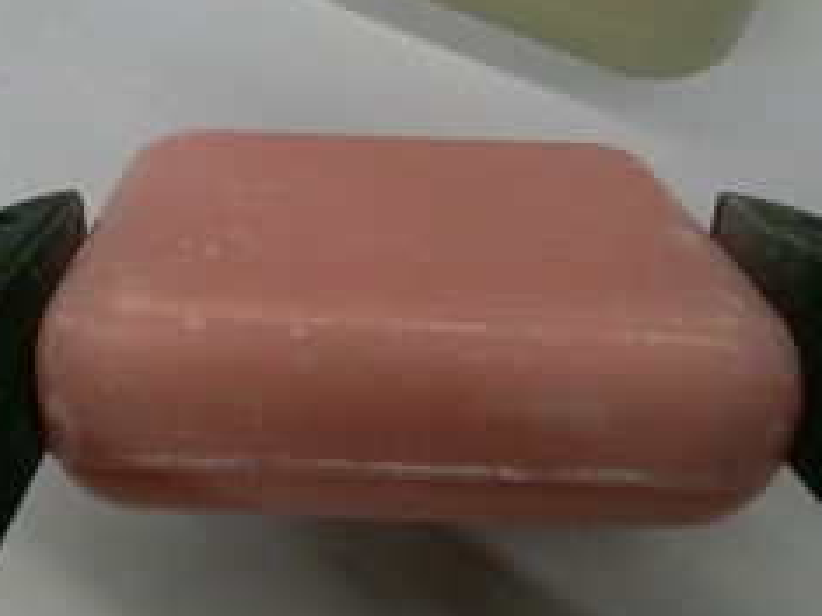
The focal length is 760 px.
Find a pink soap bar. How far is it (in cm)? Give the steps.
Pixel: (379, 327)
Endpoints: (48, 316), (789, 340)
Apparent span = √((789 − 48)² + (340 − 316)²) = 741 px
Real span ≈ 7.0 cm
Depth = focal length × real span / apparent span = 760 × 7.0 / 741 = 7.2 cm
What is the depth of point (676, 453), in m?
0.069
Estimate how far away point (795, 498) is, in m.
0.117
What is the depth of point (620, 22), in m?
0.149
